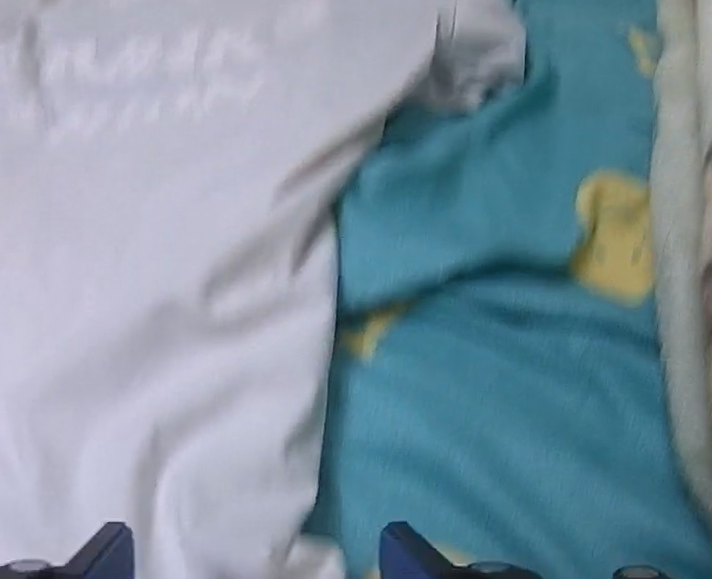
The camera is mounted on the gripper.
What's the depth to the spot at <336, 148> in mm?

315

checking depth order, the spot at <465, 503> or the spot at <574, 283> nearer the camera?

spot at <465, 503>

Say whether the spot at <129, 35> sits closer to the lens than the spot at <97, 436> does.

nope

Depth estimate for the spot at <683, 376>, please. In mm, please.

241

